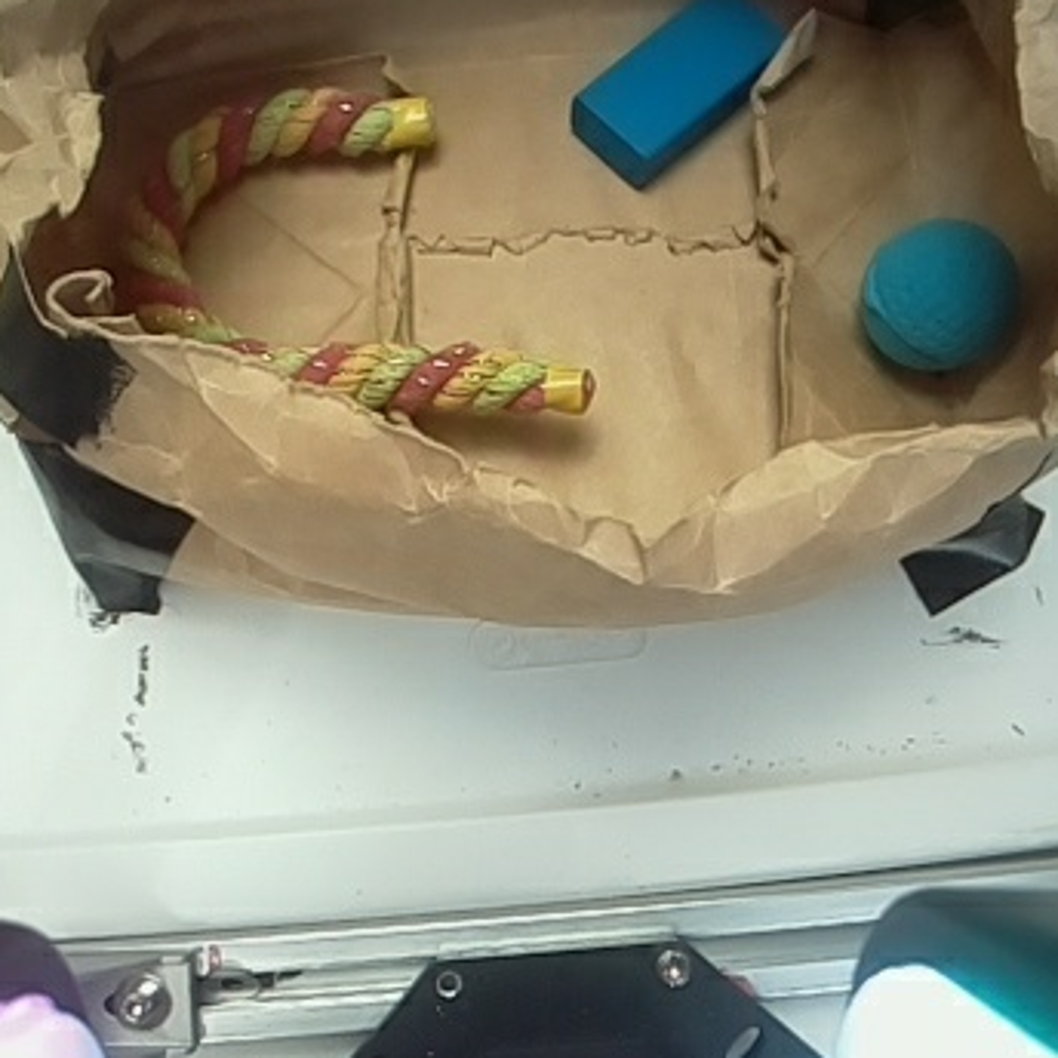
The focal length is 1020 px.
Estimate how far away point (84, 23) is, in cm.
19.9
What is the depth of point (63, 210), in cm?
18.6
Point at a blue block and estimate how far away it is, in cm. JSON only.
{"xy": [687, 75], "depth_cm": 27.9}
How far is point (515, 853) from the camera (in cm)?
27.3
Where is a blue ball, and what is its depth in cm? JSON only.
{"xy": [939, 287], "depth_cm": 25.8}
